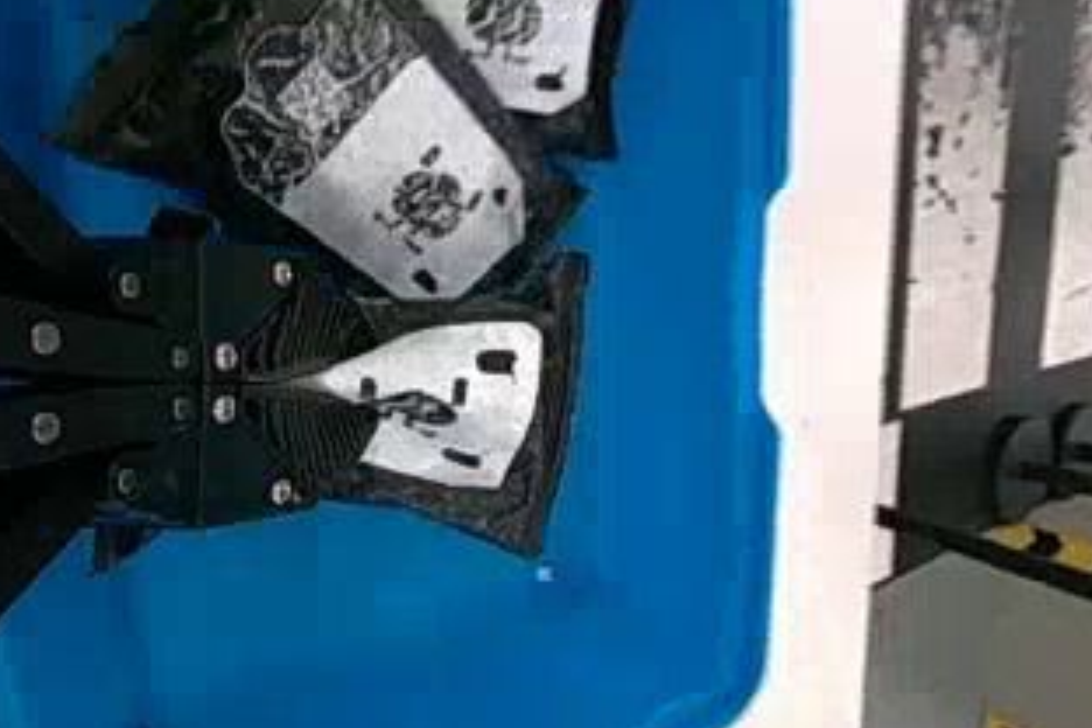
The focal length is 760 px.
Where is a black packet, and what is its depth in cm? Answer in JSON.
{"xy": [288, 96], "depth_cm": 18.5}
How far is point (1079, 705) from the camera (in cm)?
210.4
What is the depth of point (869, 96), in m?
0.393
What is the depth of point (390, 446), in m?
0.178
